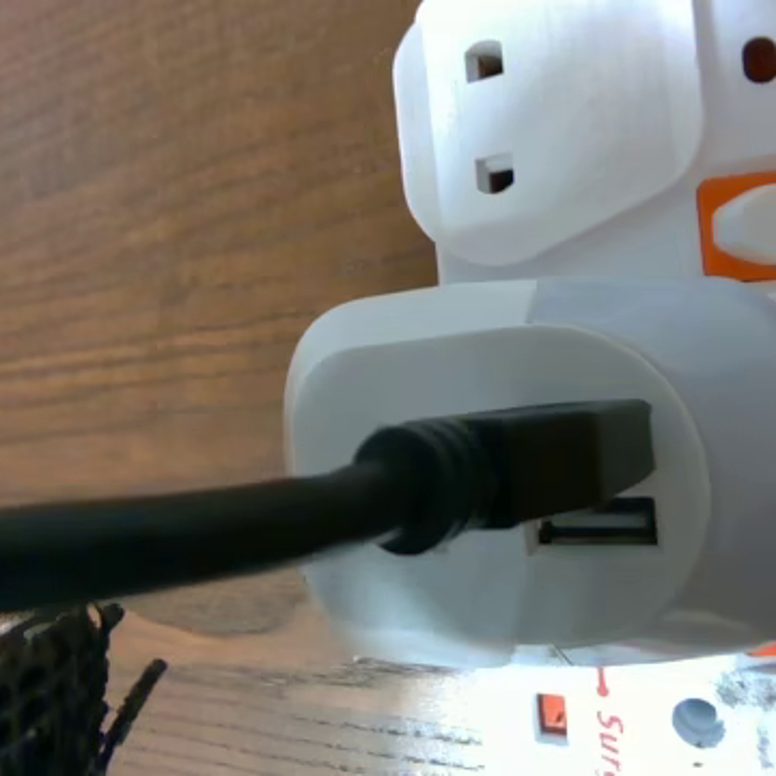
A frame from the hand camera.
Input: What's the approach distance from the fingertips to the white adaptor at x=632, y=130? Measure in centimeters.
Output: 3.7 centimeters
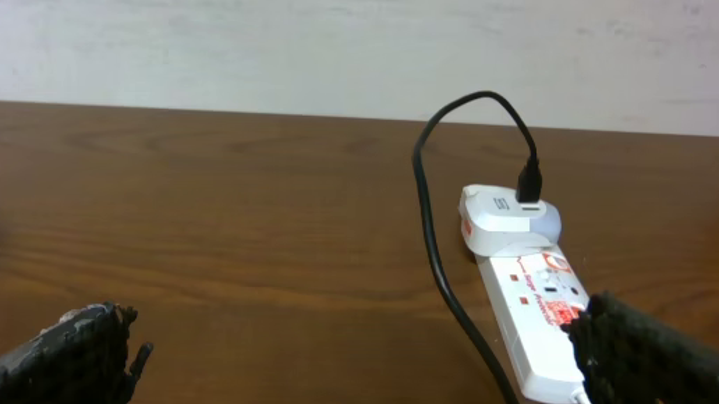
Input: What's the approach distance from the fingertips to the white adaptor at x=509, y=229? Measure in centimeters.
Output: 21.5 centimeters
